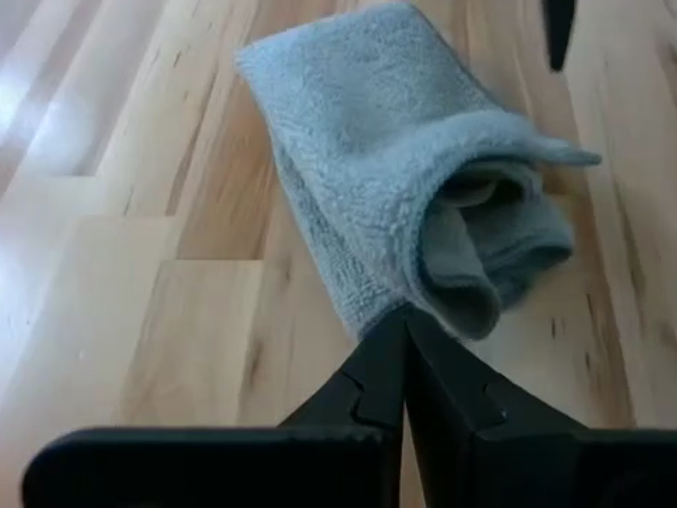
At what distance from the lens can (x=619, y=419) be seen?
0.138 m

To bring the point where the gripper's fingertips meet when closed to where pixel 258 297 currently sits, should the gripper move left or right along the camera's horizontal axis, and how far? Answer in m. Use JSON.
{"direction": "left", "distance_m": 0.048}

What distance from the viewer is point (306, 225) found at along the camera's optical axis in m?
0.175

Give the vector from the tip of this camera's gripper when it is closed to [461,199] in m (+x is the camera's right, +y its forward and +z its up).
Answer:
(0.021, 0.032, 0.037)

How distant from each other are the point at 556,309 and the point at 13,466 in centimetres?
19.6

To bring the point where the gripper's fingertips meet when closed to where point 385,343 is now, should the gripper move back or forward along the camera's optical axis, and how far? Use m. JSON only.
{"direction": "back", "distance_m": 0.023}

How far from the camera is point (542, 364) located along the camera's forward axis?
5.88 inches

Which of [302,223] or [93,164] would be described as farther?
[93,164]

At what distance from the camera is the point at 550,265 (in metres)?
0.162

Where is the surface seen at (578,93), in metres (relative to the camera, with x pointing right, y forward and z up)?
(0.111, 0.202, 0.074)

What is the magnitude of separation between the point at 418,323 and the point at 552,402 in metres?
0.077

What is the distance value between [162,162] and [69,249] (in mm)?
55

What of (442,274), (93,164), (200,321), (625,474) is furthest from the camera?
(93,164)

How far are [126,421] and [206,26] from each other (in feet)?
0.706

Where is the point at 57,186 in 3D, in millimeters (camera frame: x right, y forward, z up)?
(-132, 222, 31)

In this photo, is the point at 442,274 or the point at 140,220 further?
the point at 140,220

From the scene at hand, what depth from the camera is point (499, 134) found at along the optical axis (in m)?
0.135

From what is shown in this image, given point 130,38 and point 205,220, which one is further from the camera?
point 130,38

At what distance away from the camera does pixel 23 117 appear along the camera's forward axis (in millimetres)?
250

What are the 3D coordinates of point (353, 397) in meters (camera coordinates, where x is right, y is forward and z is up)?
(0.002, 0.065, -0.020)

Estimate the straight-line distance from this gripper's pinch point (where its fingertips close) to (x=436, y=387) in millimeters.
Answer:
36

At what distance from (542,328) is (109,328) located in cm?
16.2

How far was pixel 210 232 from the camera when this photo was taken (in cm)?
19.6

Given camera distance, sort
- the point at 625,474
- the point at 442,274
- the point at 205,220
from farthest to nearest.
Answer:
1. the point at 205,220
2. the point at 442,274
3. the point at 625,474

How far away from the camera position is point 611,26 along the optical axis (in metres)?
0.220

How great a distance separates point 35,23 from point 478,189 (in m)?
0.299

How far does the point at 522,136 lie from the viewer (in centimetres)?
13.8
